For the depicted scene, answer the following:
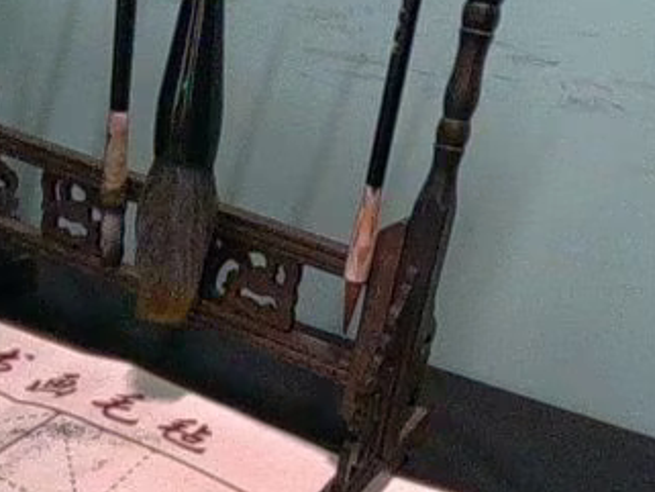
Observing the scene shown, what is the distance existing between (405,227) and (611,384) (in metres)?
0.193

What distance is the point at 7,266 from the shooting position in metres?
0.458

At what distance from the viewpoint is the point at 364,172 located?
18.00 inches

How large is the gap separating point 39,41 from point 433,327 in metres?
0.328

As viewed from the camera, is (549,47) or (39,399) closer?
(39,399)

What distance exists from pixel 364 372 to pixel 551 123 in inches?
6.88

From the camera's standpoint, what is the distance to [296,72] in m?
0.458

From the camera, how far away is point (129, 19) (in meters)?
0.334

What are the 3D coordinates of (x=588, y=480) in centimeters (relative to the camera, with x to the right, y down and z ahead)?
(12.6, 11.3, 37.1)

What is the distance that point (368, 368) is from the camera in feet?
1.023

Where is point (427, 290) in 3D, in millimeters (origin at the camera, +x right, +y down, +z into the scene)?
(38, 17, 305)

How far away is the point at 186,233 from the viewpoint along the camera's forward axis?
32.8 centimetres

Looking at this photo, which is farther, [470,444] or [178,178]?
[470,444]

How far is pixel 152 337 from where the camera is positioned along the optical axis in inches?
17.40

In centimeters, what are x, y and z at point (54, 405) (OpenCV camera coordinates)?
(-12.5, 7.3, 36.9)

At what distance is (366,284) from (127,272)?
0.125 meters

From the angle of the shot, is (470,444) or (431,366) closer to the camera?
(470,444)

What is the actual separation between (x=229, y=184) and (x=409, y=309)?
0.215 meters

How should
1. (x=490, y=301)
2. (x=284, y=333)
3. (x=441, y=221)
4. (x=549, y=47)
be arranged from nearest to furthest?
1. (x=441, y=221)
2. (x=284, y=333)
3. (x=549, y=47)
4. (x=490, y=301)

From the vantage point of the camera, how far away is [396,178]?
45.1 centimetres

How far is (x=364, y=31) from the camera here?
1.438 ft

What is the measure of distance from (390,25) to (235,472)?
24.2 centimetres

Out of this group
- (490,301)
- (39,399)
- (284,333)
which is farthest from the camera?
(490,301)
